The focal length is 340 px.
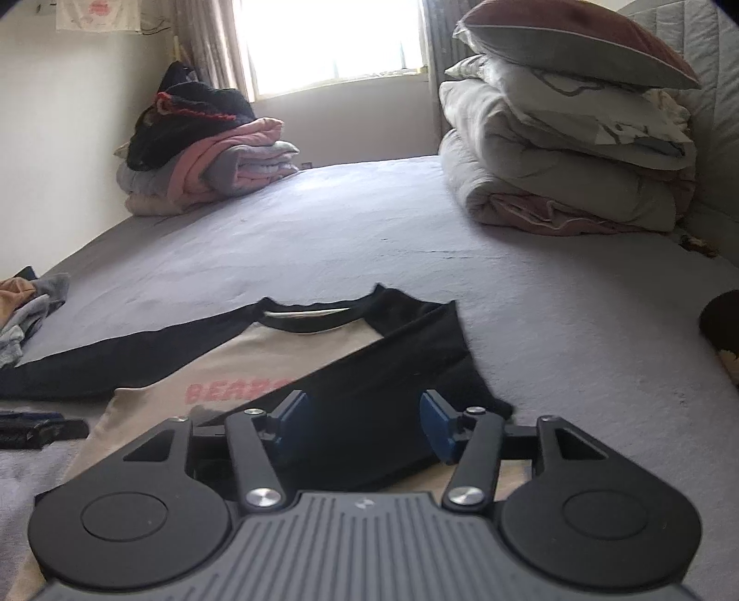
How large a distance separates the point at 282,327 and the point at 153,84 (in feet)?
8.668

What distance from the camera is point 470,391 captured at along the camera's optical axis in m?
0.244

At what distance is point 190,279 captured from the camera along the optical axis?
548 millimetres

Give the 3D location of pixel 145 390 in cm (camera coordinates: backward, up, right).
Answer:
(-29.7, -8.1, -23.0)

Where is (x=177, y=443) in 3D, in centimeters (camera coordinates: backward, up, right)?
(-6.9, -3.1, -4.5)

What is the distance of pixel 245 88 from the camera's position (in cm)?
207.4

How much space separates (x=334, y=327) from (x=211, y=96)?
1.211 metres

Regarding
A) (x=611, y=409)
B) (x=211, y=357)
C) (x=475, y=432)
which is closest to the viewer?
(x=475, y=432)

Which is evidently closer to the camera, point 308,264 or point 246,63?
point 308,264

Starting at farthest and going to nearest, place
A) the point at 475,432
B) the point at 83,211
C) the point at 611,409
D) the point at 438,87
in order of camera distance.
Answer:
the point at 438,87 → the point at 83,211 → the point at 611,409 → the point at 475,432

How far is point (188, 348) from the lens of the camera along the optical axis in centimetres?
35.8

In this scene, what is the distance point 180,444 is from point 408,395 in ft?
0.690

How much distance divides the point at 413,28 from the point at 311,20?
0.751 metres

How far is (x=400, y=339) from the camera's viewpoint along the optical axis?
1.048ft

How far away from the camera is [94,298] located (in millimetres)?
562

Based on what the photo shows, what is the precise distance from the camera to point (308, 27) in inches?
73.39

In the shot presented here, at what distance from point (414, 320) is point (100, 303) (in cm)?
61.4

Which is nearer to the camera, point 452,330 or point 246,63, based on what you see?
point 452,330

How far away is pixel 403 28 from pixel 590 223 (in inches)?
91.90

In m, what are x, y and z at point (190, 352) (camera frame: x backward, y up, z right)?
(-0.352, -0.045, -0.200)

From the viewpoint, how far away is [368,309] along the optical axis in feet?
1.197

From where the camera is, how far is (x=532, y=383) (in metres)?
0.255

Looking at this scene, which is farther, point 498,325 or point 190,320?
point 190,320
